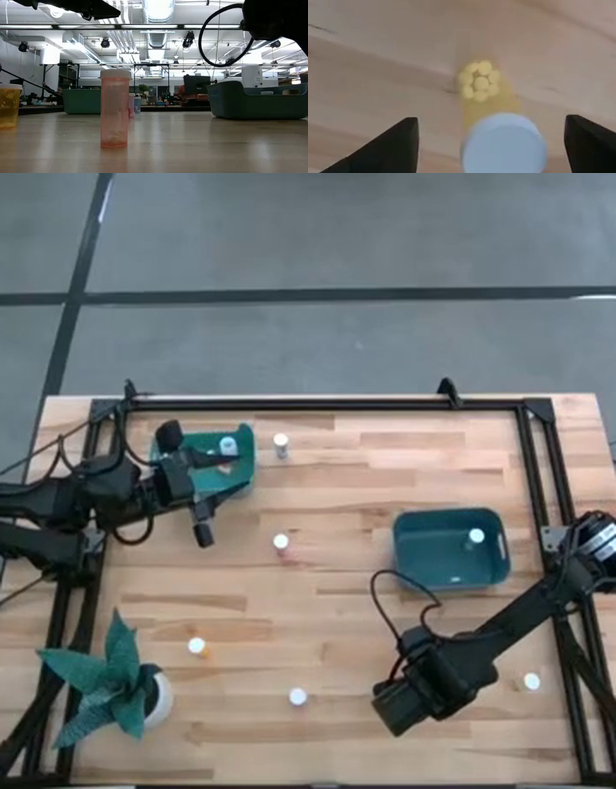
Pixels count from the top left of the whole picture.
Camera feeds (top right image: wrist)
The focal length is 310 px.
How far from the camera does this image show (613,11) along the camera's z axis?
0.480 feet

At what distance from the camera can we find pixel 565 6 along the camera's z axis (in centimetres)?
14.4

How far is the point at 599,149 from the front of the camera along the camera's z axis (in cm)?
8.9

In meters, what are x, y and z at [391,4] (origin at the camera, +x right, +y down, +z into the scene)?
(-0.031, -0.037, 0.140)

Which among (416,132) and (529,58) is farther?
(529,58)

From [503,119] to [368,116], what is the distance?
3.74 inches

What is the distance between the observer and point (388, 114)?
16.4 cm

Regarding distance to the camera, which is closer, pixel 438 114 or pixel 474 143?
pixel 474 143

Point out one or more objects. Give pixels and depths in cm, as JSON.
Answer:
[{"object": "yellowish bottle", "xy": [500, 156], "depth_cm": 9.3}]

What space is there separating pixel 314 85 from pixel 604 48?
0.144 m

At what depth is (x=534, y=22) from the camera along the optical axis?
14.7cm

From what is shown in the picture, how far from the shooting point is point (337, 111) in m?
0.163

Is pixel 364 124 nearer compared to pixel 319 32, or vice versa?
pixel 319 32

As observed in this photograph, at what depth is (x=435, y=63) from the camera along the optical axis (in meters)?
0.153

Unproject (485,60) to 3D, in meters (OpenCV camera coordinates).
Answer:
(0.011, -0.013, 0.150)

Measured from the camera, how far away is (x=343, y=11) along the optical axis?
140 millimetres

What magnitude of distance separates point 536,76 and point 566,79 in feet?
0.053

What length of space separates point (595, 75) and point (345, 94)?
0.418 feet
